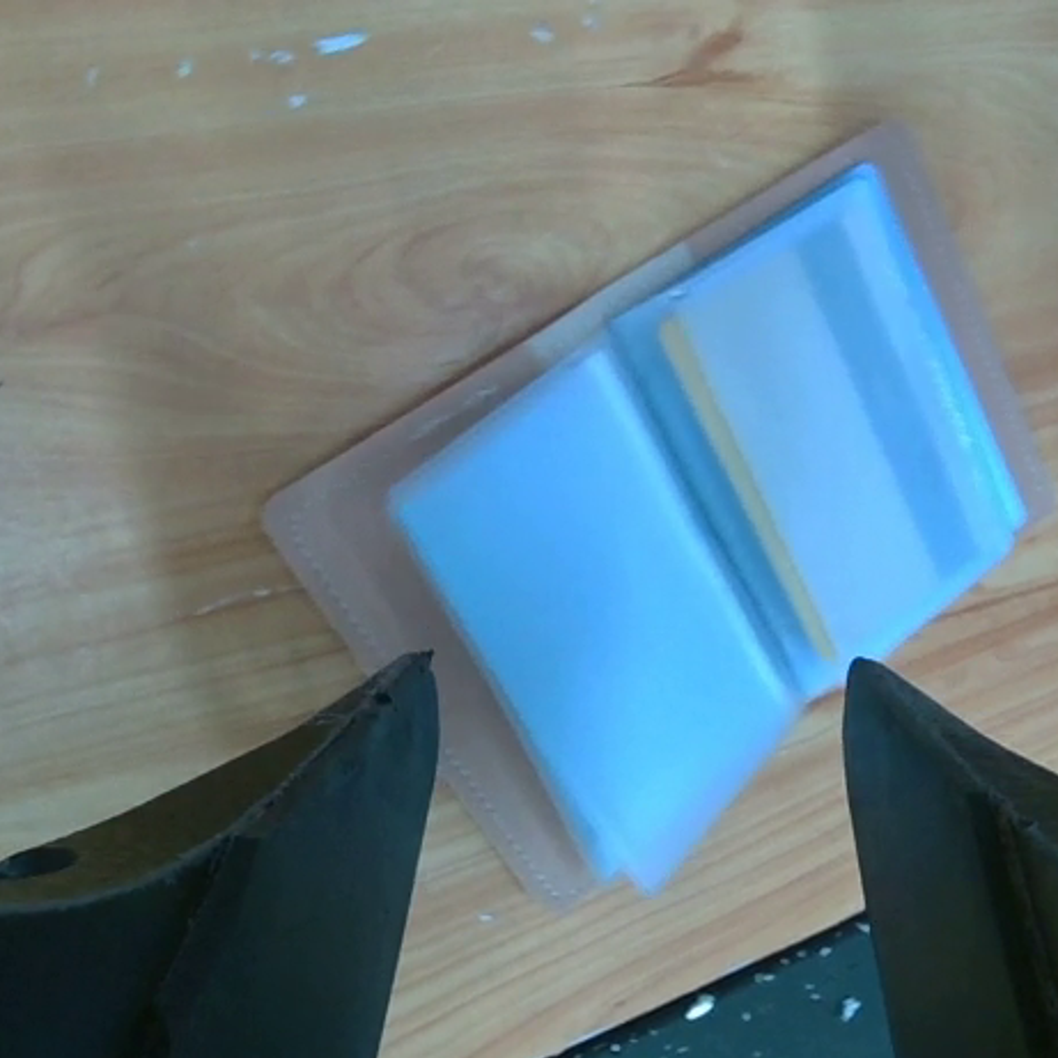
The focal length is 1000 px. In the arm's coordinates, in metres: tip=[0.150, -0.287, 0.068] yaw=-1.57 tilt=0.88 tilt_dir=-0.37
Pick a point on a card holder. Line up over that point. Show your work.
Card holder: pixel (687, 506)
Going straight down, the gripper lands at: (533, 627)
Offset right in the image ≈ 0.032 m
Offset up in the image ≈ 0.024 m
Image right, in the arm's axes = (cos(yaw), sin(yaw)) = (cos(-1.57), sin(-1.57)) = (0.001, -1.000)
Image up, in the arm's axes = (-sin(yaw), cos(yaw)) = (1.000, 0.001)
Move = offset right × image right + offset up × image up = 0.032 × (0.001, -1.000) + 0.024 × (1.000, 0.001) = (0.024, -0.032) m
New position = tip + move = (0.150, -0.287) + (0.024, -0.032) = (0.174, -0.319) m
Length of the move = √(0.024² + (-0.032)²) = 0.040 m
Already lined up (within 0.02 m)? 0.040 ≥ 0.02, so no
